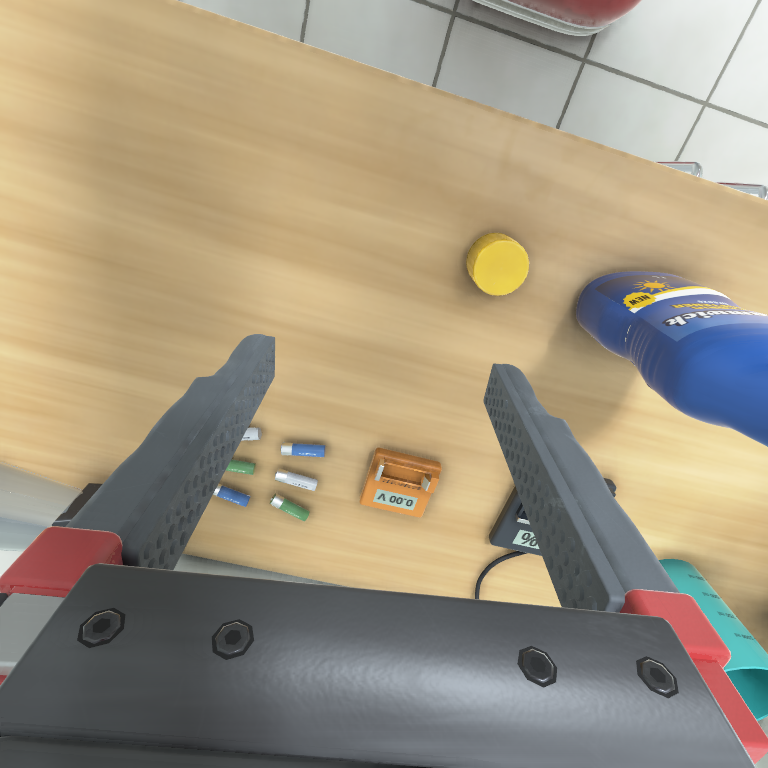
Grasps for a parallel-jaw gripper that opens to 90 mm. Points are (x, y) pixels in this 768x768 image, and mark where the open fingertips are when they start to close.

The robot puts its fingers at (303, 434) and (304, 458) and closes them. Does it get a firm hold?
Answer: Yes

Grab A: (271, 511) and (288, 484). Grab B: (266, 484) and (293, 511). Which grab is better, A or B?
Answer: A

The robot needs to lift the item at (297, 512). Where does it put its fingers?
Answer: [[282, 515], [299, 492]]

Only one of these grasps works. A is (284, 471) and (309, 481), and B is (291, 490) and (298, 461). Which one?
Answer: B

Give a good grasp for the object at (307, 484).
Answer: [[294, 489], [298, 462]]

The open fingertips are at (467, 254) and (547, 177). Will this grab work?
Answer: No

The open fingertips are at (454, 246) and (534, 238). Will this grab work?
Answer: Yes

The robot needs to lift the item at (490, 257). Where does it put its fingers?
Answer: [[466, 288], [523, 230]]

